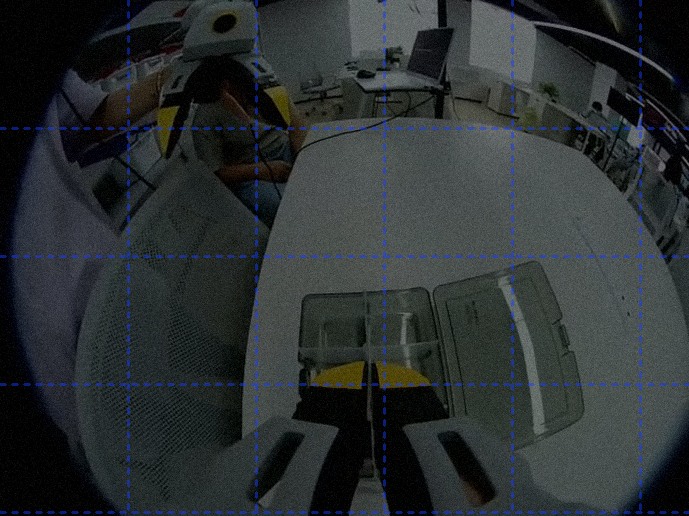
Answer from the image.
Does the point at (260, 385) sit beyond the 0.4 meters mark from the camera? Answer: Nope.
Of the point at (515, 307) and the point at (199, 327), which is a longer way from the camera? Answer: The point at (199, 327).
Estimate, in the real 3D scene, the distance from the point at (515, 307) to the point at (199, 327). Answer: 0.331 meters.
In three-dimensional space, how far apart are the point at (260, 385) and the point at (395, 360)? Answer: 0.140 meters.
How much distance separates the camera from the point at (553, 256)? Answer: 0.266 meters.
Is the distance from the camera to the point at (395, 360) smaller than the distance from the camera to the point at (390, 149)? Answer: Yep.
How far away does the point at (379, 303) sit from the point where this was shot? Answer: 0.212 meters.
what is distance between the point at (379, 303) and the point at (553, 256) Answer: 0.296 meters.
